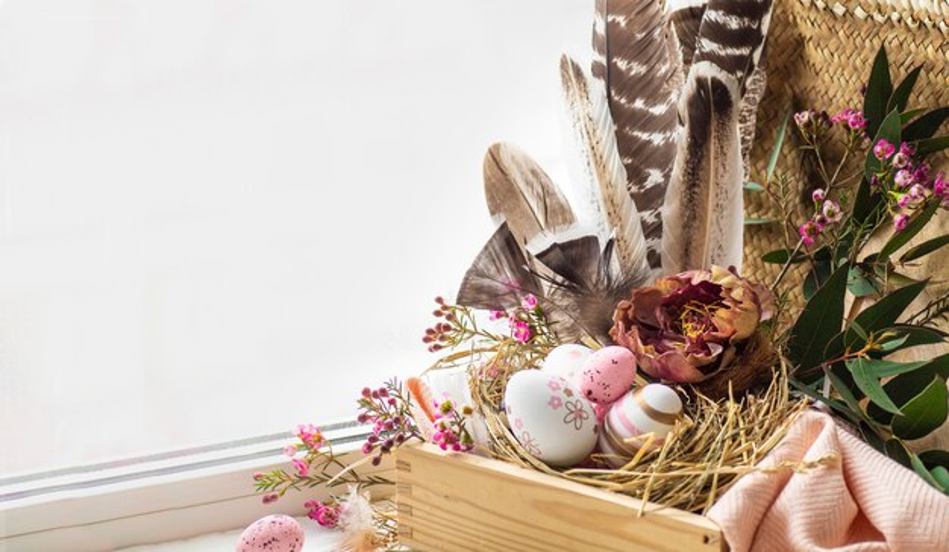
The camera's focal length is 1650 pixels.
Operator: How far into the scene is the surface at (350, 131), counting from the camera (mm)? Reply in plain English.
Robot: About 1030mm from the camera.
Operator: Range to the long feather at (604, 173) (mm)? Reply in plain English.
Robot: Depth: 971mm.
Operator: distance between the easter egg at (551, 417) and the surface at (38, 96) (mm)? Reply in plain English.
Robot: It comes to 351mm.
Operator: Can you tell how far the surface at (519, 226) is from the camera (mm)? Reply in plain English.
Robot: Looks like 962mm.
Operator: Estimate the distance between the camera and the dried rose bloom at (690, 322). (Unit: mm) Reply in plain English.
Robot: I'd estimate 907mm.
